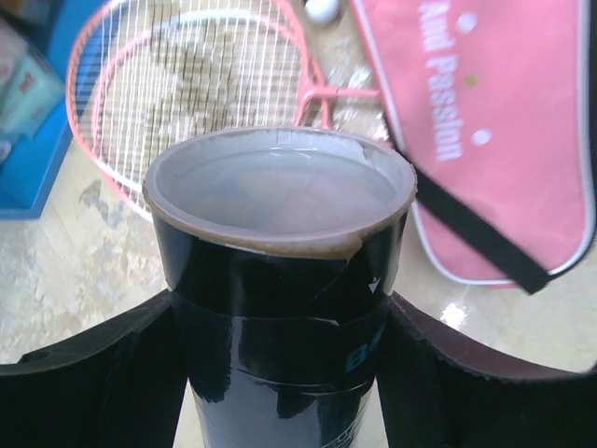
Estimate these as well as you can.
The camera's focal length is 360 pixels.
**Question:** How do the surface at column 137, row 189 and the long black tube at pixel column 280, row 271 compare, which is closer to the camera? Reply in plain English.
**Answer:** Of the surface at column 137, row 189 and the long black tube at pixel column 280, row 271, the shallower in depth is the long black tube at pixel column 280, row 271.

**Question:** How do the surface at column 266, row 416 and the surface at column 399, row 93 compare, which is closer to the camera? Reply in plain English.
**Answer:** Of the surface at column 266, row 416 and the surface at column 399, row 93, the shallower in depth is the surface at column 266, row 416.

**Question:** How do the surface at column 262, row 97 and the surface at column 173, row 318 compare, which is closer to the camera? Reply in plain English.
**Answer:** Of the surface at column 262, row 97 and the surface at column 173, row 318, the shallower in depth is the surface at column 173, row 318.

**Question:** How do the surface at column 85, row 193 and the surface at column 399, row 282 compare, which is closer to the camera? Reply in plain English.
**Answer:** Of the surface at column 85, row 193 and the surface at column 399, row 282, the shallower in depth is the surface at column 399, row 282.

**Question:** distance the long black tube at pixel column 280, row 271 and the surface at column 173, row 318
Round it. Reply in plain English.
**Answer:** From the long black tube at pixel column 280, row 271 to the surface at column 173, row 318 it is 2 in.

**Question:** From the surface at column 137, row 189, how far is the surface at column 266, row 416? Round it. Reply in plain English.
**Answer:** Straight-line distance, the surface at column 137, row 189 to the surface at column 266, row 416: 11 in.

